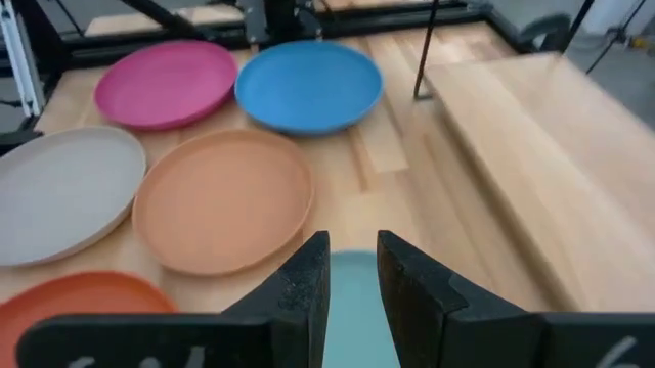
Question: Which has the lower depth value, the surface at column 162, row 154 or the plate at column 352, row 296? Answer in a sentence.
Answer: Looking at the surface at column 162, row 154 and the plate at column 352, row 296, the camera sits closer to the plate at column 352, row 296.

Question: what is distance of the surface at column 592, row 82 to the camera
Answer in a sentence.
Answer: In this image, the depth of the surface at column 592, row 82 is roughly 408 millimetres.

Question: Between the surface at column 432, row 76 and the surface at column 621, row 84, how much farther out is the latter? Answer in a sentence.
Answer: Compared with the surface at column 432, row 76, the surface at column 621, row 84 is farther from the lens by 1281 millimetres.

Question: How long would a straight line from the surface at column 592, row 82 to the plate at column 352, row 296 be? Answer in a sentence.
Answer: The surface at column 592, row 82 and the plate at column 352, row 296 sit about 399 millimetres from each other.

Question: Quick check: how far is the surface at column 432, row 76 from the surface at column 162, row 154? Answer in a sentence.
Answer: The Euclidean distance from the surface at column 432, row 76 to the surface at column 162, row 154 measures 353 millimetres.

Question: Distance from the surface at column 355, row 164 to the surface at column 621, row 84? Answer in a sentence.
Answer: The estimated distance from the surface at column 355, row 164 to the surface at column 621, row 84 is 2052 millimetres.

Question: the camera and the surface at column 355, row 164 more than 290 millimetres apart?
Answer: Yep.

